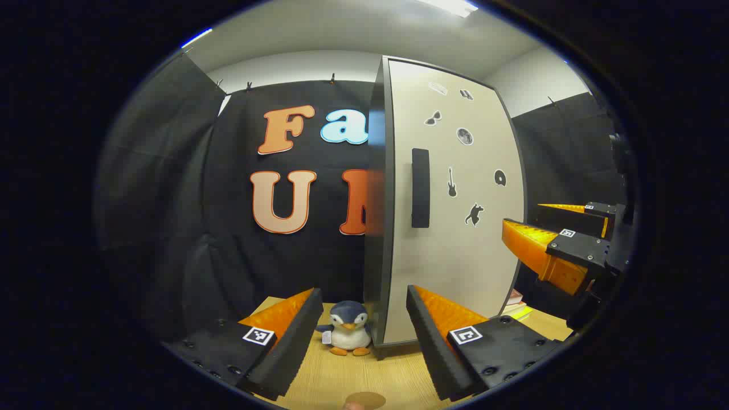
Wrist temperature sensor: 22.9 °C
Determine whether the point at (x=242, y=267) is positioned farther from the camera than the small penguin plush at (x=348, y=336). Yep.
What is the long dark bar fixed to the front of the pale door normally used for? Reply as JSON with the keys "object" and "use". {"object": "door handle", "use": "gripping to pull the door open or push it shut"}
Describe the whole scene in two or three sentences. A tall cabinet with a pale door decorated with small black-and-white stickers stands on a wooden surface, with a plush penguin sitting beside it. Behind them, large orange and light blue letters hang on a black cloth backdrop. Black gripper parts with orange fingers reach in from the bottom and the right.
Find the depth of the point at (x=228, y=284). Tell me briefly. The point at (x=228, y=284) sits 691 mm from the camera.
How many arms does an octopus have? An octopus has eight arms.
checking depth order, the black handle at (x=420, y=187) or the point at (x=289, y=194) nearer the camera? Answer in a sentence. Comparing the black handle at (x=420, y=187) with the point at (x=289, y=194), the nearer to the camera is the black handle at (x=420, y=187).
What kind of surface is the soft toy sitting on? A light wooden surface
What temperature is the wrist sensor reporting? 22.9 °C
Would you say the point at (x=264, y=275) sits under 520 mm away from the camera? Nope.
